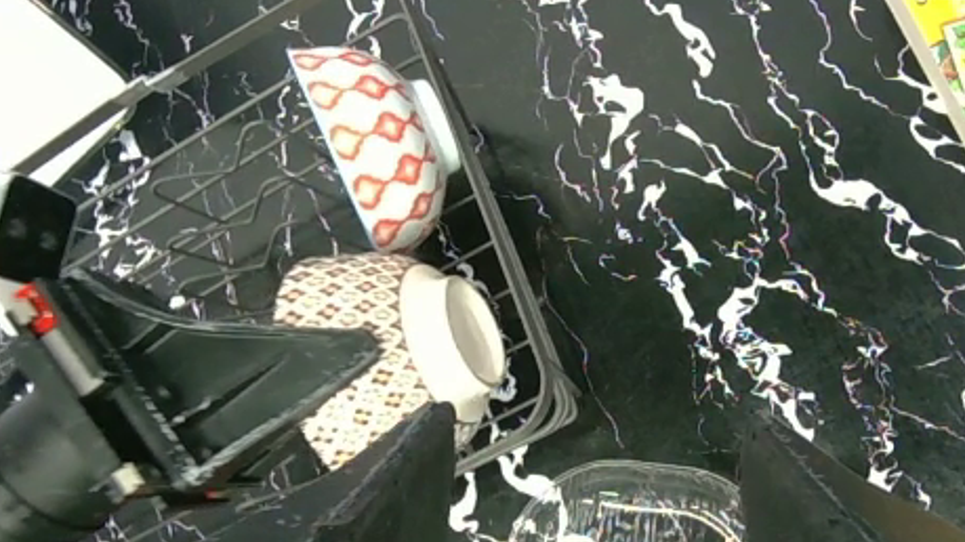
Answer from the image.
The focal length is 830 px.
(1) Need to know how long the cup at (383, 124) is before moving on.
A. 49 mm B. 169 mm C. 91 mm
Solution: C
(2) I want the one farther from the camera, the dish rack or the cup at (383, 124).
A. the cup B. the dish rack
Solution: B
